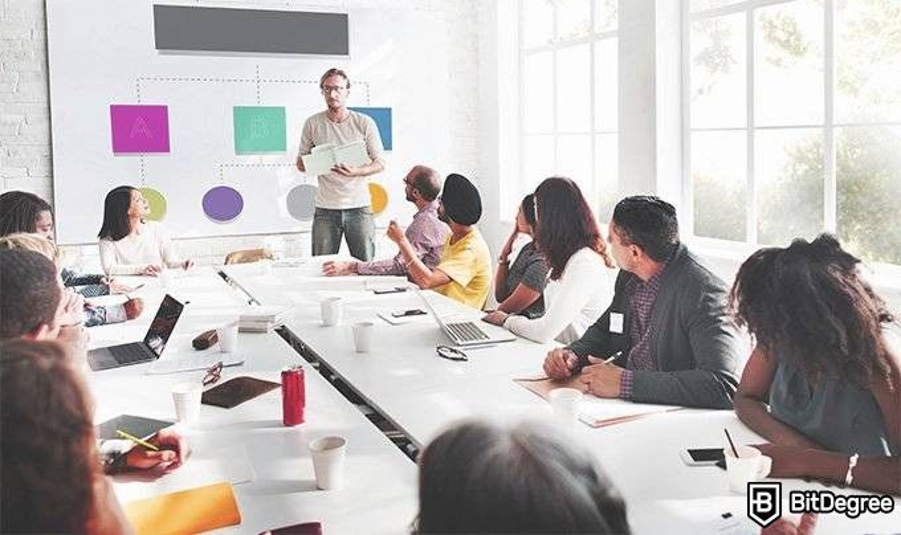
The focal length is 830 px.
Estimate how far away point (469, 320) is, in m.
3.051
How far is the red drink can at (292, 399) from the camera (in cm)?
211.7
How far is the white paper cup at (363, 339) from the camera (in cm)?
285.2
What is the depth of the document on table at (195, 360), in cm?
277.7
